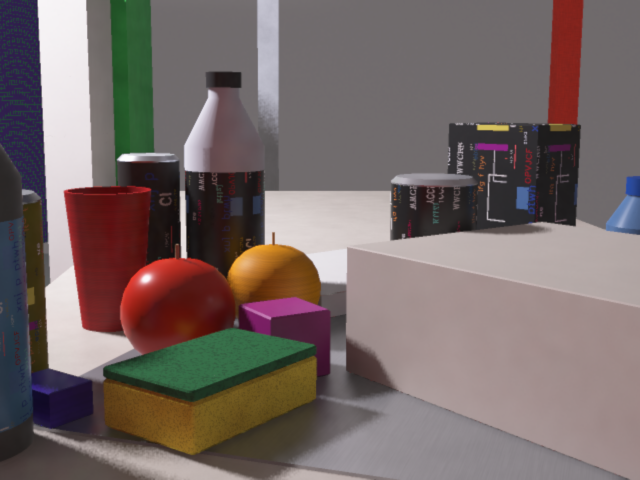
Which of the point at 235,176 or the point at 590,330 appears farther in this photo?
the point at 235,176

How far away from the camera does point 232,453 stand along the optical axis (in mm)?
440

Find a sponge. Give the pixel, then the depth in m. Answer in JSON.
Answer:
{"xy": [208, 388], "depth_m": 0.438}

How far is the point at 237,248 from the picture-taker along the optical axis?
717 mm

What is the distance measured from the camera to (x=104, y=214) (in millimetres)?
656

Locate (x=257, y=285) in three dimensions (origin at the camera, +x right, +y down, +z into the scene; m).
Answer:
(-0.046, 0.034, 0.639)

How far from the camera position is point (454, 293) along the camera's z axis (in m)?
0.490

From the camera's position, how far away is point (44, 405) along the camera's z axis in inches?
18.54

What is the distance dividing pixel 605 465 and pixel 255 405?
0.598 ft

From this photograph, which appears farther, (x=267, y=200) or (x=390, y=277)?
(x=267, y=200)

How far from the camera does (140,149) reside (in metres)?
2.030

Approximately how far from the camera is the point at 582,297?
0.422 m

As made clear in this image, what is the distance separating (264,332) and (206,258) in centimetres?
18.8

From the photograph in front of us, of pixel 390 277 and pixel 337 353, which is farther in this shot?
pixel 337 353

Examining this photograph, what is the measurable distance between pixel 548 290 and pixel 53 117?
1.348m

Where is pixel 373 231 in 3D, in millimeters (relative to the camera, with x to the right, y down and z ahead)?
(76, -12, 1227)

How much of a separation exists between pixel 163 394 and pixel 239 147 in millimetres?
304

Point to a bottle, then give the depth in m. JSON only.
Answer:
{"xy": [224, 178], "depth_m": 0.705}

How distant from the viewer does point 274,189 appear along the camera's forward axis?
224.6cm
